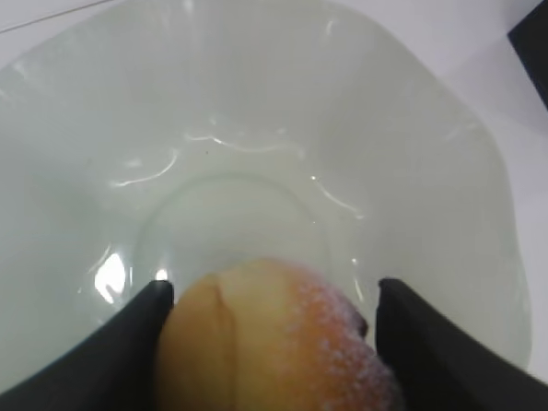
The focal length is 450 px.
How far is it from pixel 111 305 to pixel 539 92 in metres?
0.236

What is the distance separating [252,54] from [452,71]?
112mm

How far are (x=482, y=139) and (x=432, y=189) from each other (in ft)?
0.205

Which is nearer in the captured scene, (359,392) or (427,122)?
(359,392)

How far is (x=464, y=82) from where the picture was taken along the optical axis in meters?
0.236

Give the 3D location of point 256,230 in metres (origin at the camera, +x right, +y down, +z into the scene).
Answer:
(-0.008, 0.012, 0.210)

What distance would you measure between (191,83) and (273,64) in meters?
0.036

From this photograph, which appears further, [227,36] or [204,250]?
[204,250]

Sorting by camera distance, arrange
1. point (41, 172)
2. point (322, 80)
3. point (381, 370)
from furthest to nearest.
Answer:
point (322, 80) > point (41, 172) > point (381, 370)

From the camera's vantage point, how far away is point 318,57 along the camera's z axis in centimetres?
19.5

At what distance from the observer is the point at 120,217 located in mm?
204

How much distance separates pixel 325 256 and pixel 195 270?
2.36 inches

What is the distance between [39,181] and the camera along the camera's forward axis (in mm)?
176

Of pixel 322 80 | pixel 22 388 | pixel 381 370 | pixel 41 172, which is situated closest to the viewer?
pixel 22 388

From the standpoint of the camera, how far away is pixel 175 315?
10.2cm

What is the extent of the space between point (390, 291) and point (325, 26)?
13.3 centimetres

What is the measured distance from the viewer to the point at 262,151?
0.706ft

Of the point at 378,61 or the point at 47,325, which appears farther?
the point at 378,61

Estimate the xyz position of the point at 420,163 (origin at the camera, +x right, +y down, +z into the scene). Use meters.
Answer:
(0.063, -0.018, 0.195)

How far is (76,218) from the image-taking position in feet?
0.631

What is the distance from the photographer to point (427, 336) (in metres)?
0.090

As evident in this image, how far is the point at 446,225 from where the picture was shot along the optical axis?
7.43 inches

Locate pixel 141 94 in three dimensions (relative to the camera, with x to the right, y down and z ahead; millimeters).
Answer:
(-55, -46, 188)
